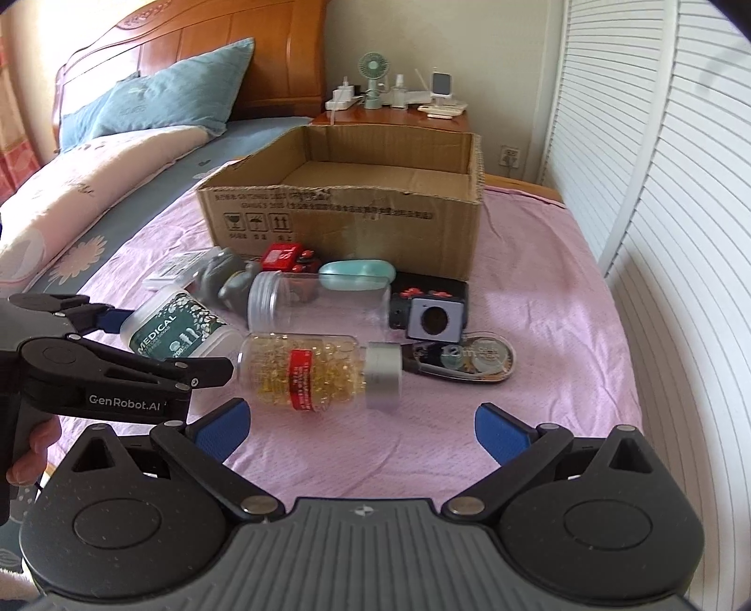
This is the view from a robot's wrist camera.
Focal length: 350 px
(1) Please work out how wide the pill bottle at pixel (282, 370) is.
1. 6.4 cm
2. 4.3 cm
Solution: 2
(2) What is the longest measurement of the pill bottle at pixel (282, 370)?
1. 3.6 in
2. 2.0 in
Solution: 1
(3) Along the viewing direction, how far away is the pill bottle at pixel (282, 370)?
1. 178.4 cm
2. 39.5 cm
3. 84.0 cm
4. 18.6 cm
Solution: 4
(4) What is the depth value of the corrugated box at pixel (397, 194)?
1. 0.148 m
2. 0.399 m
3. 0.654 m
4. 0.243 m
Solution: 4
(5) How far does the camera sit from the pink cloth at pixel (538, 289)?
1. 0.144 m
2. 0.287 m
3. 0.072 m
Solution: 2
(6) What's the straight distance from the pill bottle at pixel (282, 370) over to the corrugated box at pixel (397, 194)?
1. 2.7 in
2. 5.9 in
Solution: 2
